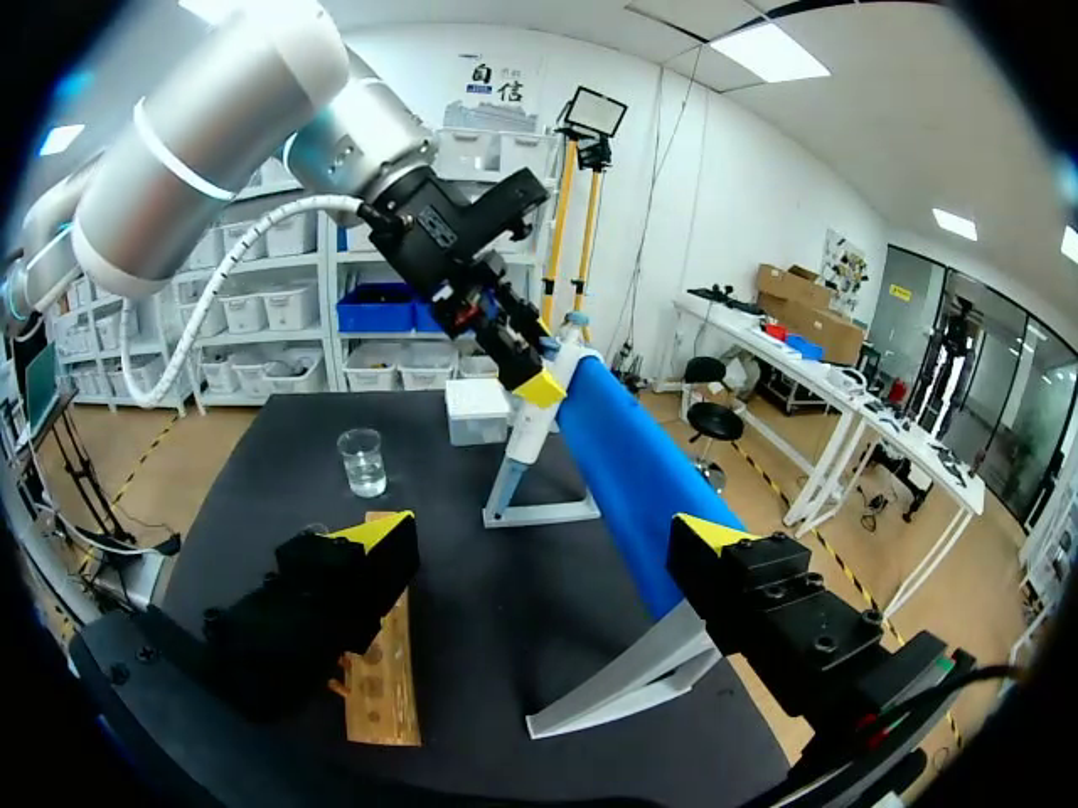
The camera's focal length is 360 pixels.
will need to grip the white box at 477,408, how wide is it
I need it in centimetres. approximately 10.3 centimetres
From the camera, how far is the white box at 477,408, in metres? approximately 0.598 metres
